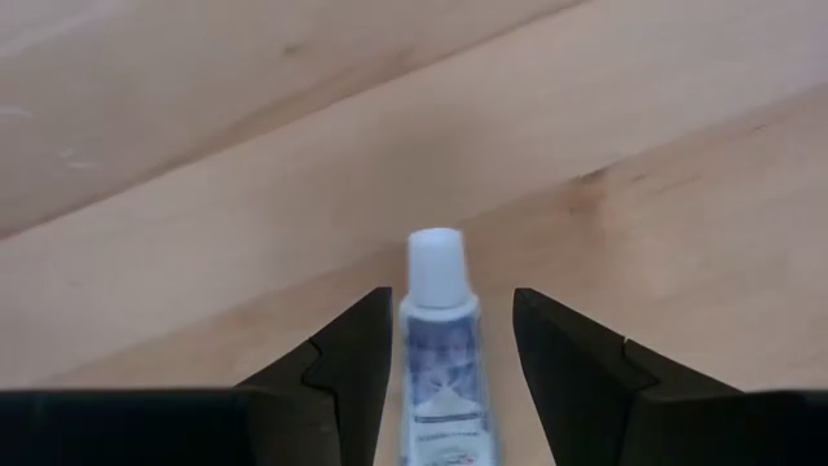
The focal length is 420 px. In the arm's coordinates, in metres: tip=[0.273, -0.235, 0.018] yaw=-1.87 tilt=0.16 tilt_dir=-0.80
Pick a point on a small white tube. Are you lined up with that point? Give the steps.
Small white tube: pixel (439, 342)
Spot straight below the gripper: (445, 286)
Gap right in the picture ≈ -0.002 m
Gap up in the picture ≈ -0.017 m
Picture right, in the arm's axes = (cos(yaw), sin(yaw)) = (cos(-1.87), sin(-1.87)) = (-0.295, -0.956)
Picture up, in the arm's axes = (-sin(yaw), cos(yaw)) = (0.956, -0.295)
Move = gap right × picture right + gap up × picture up = -0.002 × (-0.295, -0.956) + (-0.017) × (0.956, -0.295) = (-0.016, 0.007) m
Goal = tip + move = (0.273, -0.235) + (-0.016, 0.007) = (0.257, -0.228) m
Distance to move = √((-0.016)² + 0.007²) = 0.017 m
Lined up (within 0.02 m)? 0.017 < 0.02, so yes
